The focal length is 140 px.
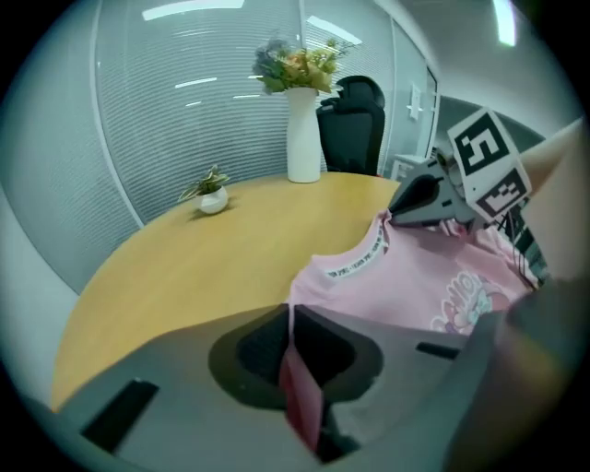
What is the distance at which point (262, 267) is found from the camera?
0.149 m

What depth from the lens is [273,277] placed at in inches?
5.45

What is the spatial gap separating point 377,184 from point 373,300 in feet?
1.198

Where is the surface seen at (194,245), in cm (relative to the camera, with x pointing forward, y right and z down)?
(17.9, -14.5, 1.4)

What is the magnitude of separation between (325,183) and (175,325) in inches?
15.61

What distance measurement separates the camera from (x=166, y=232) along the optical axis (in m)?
0.208

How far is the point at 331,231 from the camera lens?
0.634 ft

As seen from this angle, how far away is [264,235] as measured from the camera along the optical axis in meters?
0.192

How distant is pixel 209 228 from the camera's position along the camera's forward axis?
0.212 m

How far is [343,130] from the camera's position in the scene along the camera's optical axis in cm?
53.2

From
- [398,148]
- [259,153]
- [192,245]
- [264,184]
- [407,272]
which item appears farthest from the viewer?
[398,148]

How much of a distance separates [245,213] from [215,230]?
6.2cm

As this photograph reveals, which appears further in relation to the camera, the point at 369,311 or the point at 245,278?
the point at 245,278

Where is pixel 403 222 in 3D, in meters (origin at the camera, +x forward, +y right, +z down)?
(0.170, 0.161, -0.020)

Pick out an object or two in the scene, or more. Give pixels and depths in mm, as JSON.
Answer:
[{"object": "black office chair", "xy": [360, 114], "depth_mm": 395}, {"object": "small potted plant", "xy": [213, 195], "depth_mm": 222}]

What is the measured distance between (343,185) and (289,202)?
17.4 centimetres

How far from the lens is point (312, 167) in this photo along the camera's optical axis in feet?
1.127

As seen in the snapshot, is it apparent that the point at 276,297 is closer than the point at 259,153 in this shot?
Yes
